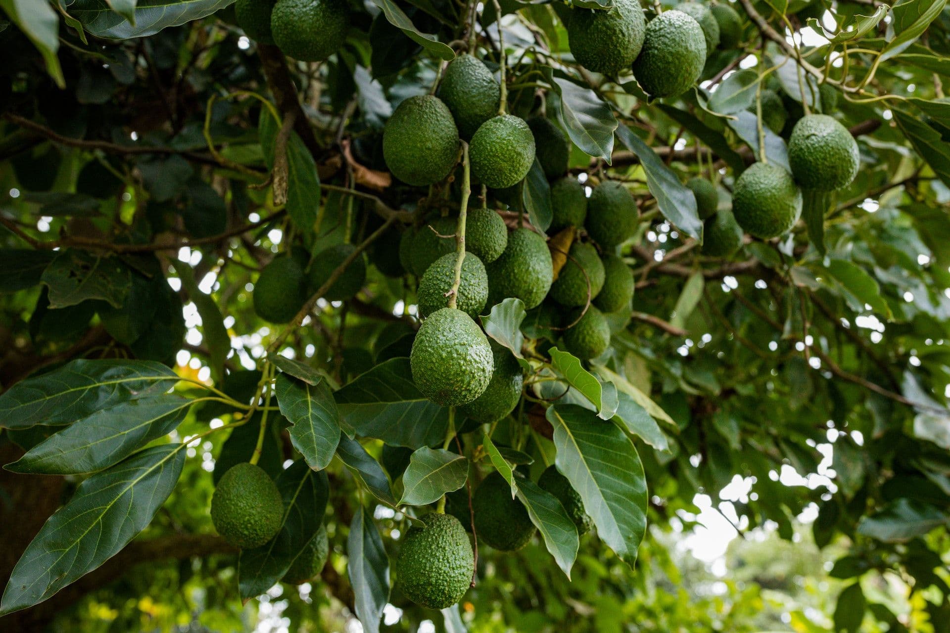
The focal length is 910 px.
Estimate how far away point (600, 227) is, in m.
0.97
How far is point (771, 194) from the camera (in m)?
0.92
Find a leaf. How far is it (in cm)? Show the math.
Pixel: (105, 437)
Endpoints: (8, 470), (190, 403)
Size in the image = √((190 − 8)² + (470 − 403)²) = 194 px
Actual size ≈ 17.1 cm
Distance from the camera = focal length × actual size ÷ size in the image = 910 × 17.1 ÷ 194 = 80.2 cm
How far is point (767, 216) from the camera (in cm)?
92.5
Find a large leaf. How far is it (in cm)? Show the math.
Pixel: (602, 476)
Endpoints: (568, 404), (635, 560)
Size in the image = √((635 − 568)² + (560 − 404)²) = 170 px
Actual size ≈ 15.2 cm
Distance from the camera = focal length × actual size ÷ size in the image = 910 × 15.2 ÷ 170 = 81.4 cm
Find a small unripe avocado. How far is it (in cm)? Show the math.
Pixel: (451, 358)
Endpoints: (445, 307), (457, 405)
Size in the image = √((457 − 445)² + (405 − 307)²) = 99 px
Actual size ≈ 7.6 cm
Distance from the camera = focal length × actual size ÷ size in the image = 910 × 7.6 ÷ 99 = 69.9 cm
